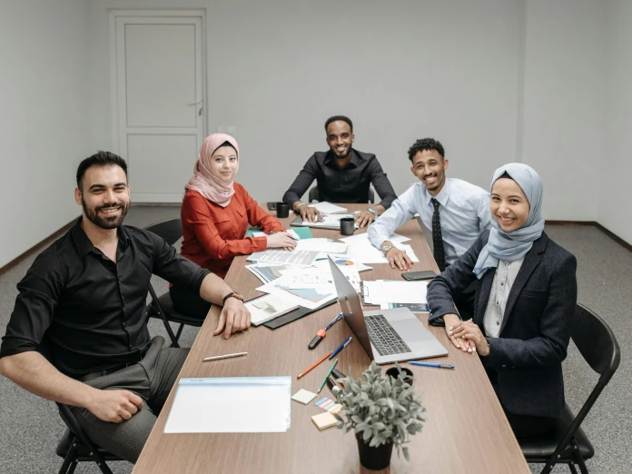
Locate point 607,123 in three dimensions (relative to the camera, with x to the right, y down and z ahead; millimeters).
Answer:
(2888, -1122, 6056)

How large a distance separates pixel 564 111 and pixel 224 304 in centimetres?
521

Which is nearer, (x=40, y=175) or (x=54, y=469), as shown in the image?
(x=54, y=469)

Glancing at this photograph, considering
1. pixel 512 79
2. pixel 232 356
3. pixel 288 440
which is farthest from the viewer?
pixel 512 79

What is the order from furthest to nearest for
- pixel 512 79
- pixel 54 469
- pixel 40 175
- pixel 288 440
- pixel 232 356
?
pixel 512 79 > pixel 40 175 > pixel 54 469 > pixel 232 356 > pixel 288 440

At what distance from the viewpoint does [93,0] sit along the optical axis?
6.60 metres

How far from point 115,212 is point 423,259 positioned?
1.36 metres

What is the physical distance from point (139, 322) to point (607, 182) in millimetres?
5324

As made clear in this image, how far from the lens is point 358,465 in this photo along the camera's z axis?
1293mm

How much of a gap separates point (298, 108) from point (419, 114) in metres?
1.33

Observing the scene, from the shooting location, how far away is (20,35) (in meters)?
5.01

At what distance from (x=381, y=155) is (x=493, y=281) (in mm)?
4761

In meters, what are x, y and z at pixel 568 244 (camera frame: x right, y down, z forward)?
(2.36, 0.07, 5.69)

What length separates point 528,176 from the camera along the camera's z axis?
2.02 metres

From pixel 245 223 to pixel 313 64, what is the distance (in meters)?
3.79

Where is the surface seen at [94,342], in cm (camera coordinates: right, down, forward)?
(-73, 35, 201)

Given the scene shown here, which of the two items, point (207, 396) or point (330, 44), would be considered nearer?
point (207, 396)

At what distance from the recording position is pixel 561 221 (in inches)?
255

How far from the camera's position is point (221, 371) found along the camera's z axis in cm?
170

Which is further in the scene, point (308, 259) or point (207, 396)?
point (308, 259)

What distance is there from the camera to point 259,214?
10.9 ft

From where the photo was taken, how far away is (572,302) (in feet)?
6.21

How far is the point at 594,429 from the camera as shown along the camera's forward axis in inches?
105
